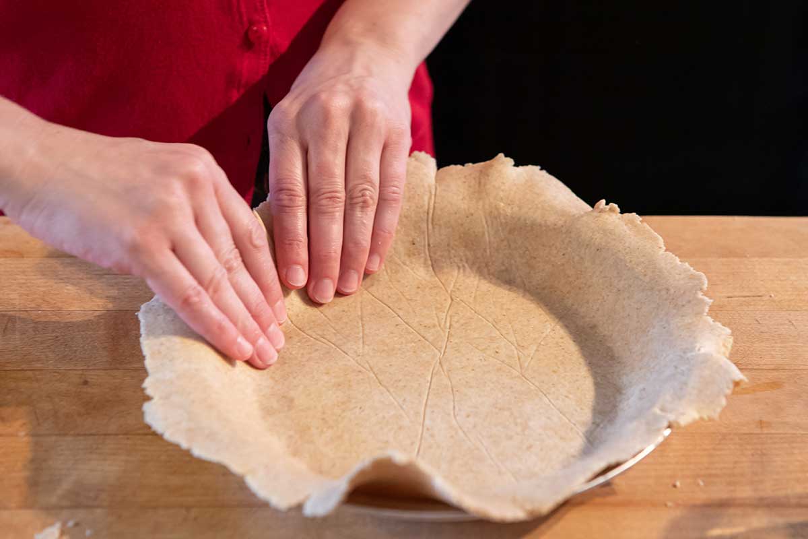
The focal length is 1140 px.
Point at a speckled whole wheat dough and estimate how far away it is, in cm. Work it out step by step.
Position in the image: (459, 356)
Opposite edges: (148, 420), (705, 303)
Size in the image = √((705 − 148)² + (420 − 303)²) = 569 px
Physical size ≈ 30.5 cm
Distance = focal length × physical size ÷ size in the image = 1140 × 30.5 ÷ 569 = 61.1 cm
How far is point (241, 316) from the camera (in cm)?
59.8
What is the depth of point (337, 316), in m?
0.663
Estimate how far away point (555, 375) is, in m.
0.615
